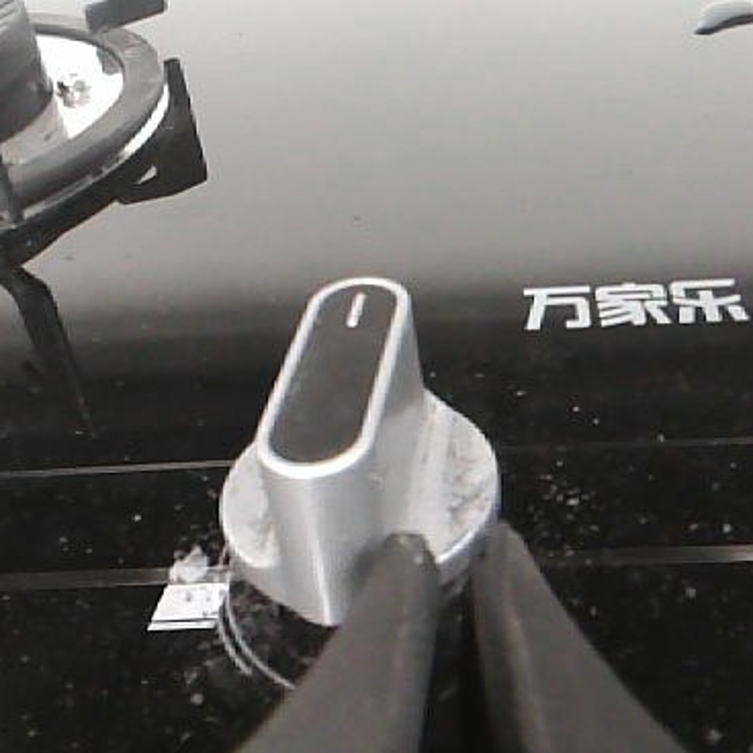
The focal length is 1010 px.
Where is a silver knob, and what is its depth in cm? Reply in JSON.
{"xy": [352, 432], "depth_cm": 13.9}
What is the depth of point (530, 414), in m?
0.20
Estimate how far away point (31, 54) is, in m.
0.31
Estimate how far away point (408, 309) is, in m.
0.16
